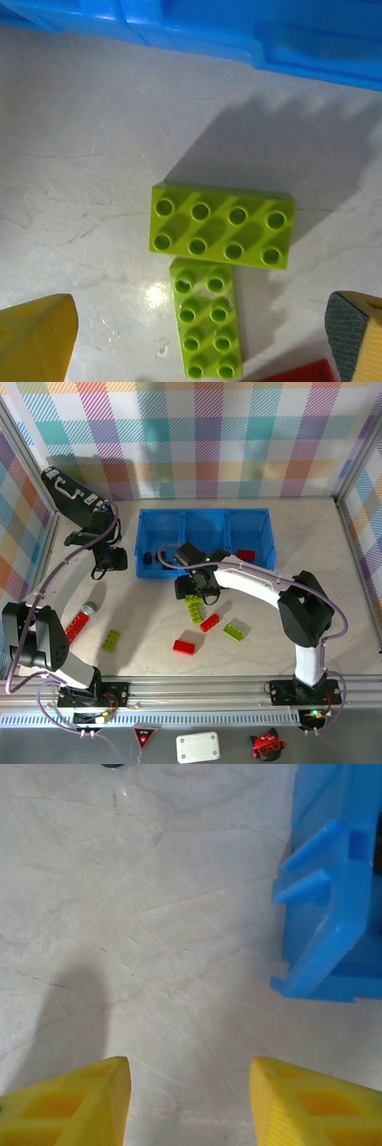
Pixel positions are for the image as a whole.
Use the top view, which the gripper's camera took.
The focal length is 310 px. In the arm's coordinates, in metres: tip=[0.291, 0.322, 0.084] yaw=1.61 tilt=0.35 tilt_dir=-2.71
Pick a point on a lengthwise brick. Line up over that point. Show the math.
Lengthwise brick: pixel (207, 328)
Spot straight below the gripper: (216, 255)
Offset right in the picture ≈ -0.006 m
Offset up in the picture ≈ -0.043 m
Picture right, in the arm's axes = (cos(yaw), sin(yaw)) = (cos(1.61), sin(1.61)) = (-0.039, 0.999)
Picture up, in the arm's axes = (-sin(yaw), cos(yaw)) = (-0.999, -0.039)
Move = offset right × picture right + offset up × picture up = -0.006 × (-0.039, 0.999) + (-0.043) × (-0.999, -0.039) = (0.043, -0.004) m
New position = tip + move = (0.291, 0.322) + (0.043, -0.004) = (0.334, 0.318) m
Distance to move = √(0.043² + (-0.004)²) = 0.043 m
Lined up to begin with (within 0.02 m)? 0.043 ≥ 0.02, so no
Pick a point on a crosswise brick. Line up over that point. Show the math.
Crosswise brick: pixel (222, 225)
Spot straight below the gripper: (216, 255)
Offset right in the picture ≈ 0.004 m
Offset up in the picture ≈ 0.014 m
Picture right, in the arm's axes = (cos(yaw), sin(yaw)) = (cos(1.61), sin(1.61)) = (-0.039, 0.999)
Picture up, in the arm's axes = (-sin(yaw), cos(yaw)) = (-0.999, -0.039)
Move = offset right × picture right + offset up × picture up = 0.004 × (-0.039, 0.999) + 0.014 × (-0.999, -0.039) = (-0.014, 0.003) m
New position = tip + move = (0.291, 0.322) + (-0.014, 0.003) = (0.277, 0.325) m
Distance to move = √((-0.014)² + 0.003²) = 0.014 m
Lined up to begin with (within 0.02 m)? 0.014 < 0.02, so yes
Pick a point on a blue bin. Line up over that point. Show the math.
Blue bin: pixel (265, 31)
Spot straight below the gripper: (216, 255)
Offset right in the picture ≈ 0.019 m
Offset up in the picture ≈ 0.080 m
Picture right, in the arm's axes = (cos(yaw), sin(yaw)) = (cos(1.61), sin(1.61)) = (-0.039, 0.999)
Picture up, in the arm's axes = (-sin(yaw), cos(yaw)) = (-0.999, -0.039)
Move = offset right × picture right + offset up × picture up = 0.019 × (-0.039, 0.999) + 0.080 × (-0.999, -0.039) = (-0.081, 0.016) m
New position = tip + move = (0.291, 0.322) + (-0.081, 0.016) = (0.210, 0.338) m
Distance to move = √((-0.081)² + 0.016²) = 0.083 m
Lined up to begin with (within 0.02 m)? 0.083 ≥ 0.02, so no
